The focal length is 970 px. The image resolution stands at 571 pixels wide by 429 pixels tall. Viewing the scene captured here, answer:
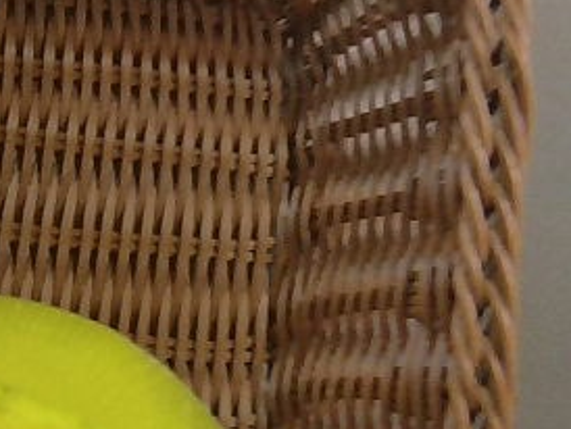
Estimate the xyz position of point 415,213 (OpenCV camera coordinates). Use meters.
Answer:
(0.031, -0.001, 0.243)

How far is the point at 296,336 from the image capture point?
26.3 centimetres

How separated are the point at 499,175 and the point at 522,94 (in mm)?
21

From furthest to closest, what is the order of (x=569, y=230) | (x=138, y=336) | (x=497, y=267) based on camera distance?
(x=569, y=230) > (x=138, y=336) > (x=497, y=267)

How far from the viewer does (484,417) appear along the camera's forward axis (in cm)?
22.8

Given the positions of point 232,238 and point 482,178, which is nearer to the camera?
point 482,178

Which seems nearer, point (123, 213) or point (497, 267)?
point (497, 267)

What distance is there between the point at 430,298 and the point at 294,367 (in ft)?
0.15

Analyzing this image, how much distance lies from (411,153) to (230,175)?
5.3 centimetres

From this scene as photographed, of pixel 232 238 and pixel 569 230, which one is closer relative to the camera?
pixel 232 238

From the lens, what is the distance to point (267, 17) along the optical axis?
0.924 ft

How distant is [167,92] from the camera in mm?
270

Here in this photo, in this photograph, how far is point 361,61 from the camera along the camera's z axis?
26.6cm

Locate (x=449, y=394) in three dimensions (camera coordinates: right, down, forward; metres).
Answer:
(0.036, 0.040, 0.228)

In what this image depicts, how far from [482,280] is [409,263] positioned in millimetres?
19

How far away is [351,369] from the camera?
248 mm

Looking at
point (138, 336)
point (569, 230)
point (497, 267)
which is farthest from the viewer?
point (569, 230)

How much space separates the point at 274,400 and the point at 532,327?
0.09m

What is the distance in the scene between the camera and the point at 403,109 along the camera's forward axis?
251 mm

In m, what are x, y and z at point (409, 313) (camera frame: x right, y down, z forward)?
(0.029, 0.023, 0.239)

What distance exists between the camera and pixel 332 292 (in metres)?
0.26

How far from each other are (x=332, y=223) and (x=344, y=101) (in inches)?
1.35

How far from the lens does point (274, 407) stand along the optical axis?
0.872ft
